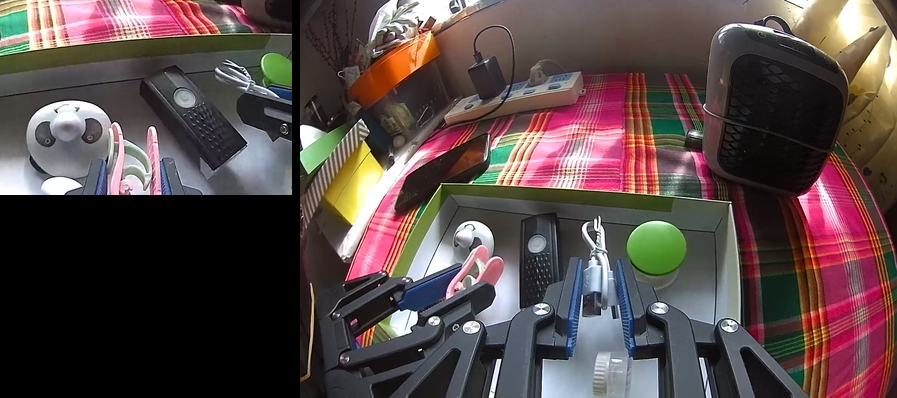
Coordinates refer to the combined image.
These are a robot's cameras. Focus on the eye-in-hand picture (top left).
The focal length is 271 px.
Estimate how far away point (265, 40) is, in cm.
18.1
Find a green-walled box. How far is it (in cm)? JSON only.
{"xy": [88, 50], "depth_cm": 14.9}
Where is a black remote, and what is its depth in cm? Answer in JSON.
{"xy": [193, 120], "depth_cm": 13.9}
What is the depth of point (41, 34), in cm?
20.1
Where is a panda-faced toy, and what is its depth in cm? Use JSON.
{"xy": [65, 133], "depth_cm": 12.7}
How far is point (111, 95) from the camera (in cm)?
16.9
